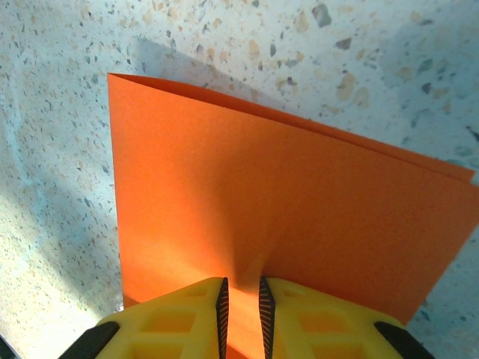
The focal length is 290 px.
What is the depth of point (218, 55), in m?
0.077
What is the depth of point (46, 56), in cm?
11.8
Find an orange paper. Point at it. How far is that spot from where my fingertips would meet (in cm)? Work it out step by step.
Where the fingertips would meet: at (244, 291), depth ≈ 9.3 cm
Orange paper: at (238, 190), depth ≈ 8.2 cm
Ahead = object depth - fingertip depth = 8.2 - 9.3 = -1.1 cm
Right of the fingertips ≈ -0.2 cm
Down from the fingertips ≈ -3.2 cm
Straight-line distance = √(ahead² + right² + down²) = √((-1.1)² + (-0.2)² + (-3.2)²) = 3.4 cm
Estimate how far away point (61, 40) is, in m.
0.110
